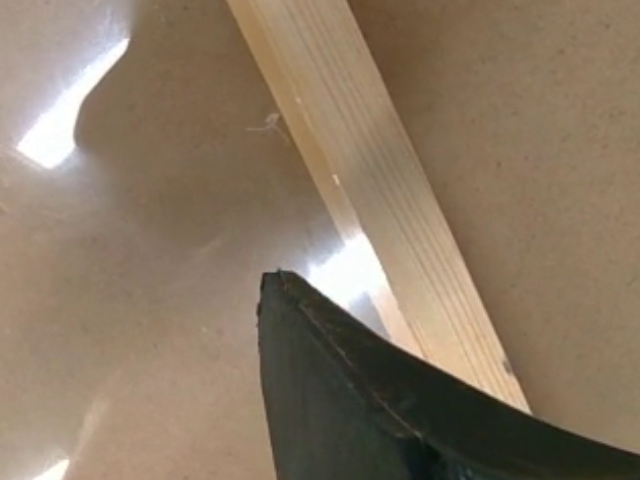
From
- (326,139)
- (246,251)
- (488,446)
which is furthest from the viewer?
(246,251)

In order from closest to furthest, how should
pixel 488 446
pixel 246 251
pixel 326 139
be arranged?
pixel 488 446, pixel 326 139, pixel 246 251

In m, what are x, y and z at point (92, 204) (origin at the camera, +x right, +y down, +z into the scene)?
(-0.052, -0.008, 0.195)

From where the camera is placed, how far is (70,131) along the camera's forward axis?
18.8 centimetres

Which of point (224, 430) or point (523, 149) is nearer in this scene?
point (523, 149)

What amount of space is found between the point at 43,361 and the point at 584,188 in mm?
128

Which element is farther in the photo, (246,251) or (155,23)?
(246,251)

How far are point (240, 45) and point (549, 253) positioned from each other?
80mm

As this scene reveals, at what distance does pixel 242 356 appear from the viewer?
0.21 m

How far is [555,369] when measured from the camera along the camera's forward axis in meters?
0.22

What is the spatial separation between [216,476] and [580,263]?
3.90 inches

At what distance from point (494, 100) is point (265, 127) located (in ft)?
0.15

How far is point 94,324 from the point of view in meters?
0.21

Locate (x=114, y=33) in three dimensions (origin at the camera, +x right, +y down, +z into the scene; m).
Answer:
(-0.043, -0.044, 0.181)

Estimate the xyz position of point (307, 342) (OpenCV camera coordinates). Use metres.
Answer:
(-0.002, 0.012, 0.111)

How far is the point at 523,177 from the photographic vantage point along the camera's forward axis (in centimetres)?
19.8

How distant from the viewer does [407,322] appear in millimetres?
188

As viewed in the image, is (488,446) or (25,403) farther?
(25,403)

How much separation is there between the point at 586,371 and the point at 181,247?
0.310 feet

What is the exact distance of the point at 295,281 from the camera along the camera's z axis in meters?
0.14

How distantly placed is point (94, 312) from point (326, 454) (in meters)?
0.12

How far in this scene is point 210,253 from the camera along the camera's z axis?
20.1 centimetres

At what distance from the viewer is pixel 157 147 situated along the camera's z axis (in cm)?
19.1
